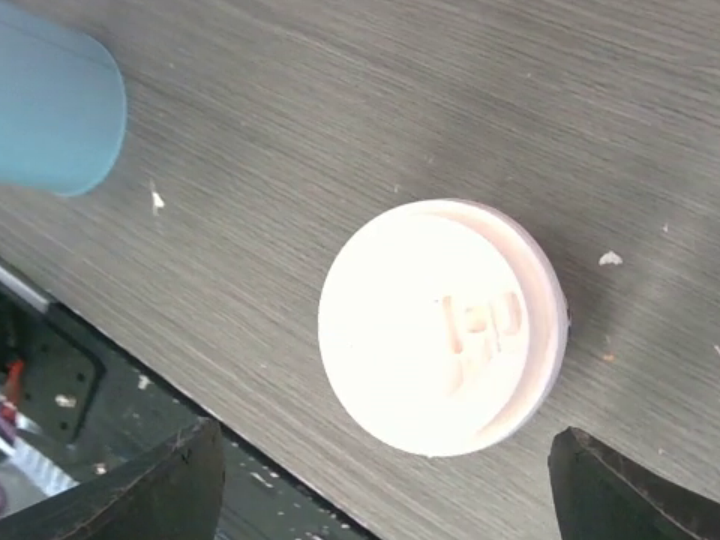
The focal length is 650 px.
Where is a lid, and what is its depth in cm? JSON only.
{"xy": [444, 302], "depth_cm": 21.7}
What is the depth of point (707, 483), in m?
0.295
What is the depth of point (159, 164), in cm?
40.9
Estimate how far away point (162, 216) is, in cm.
41.2
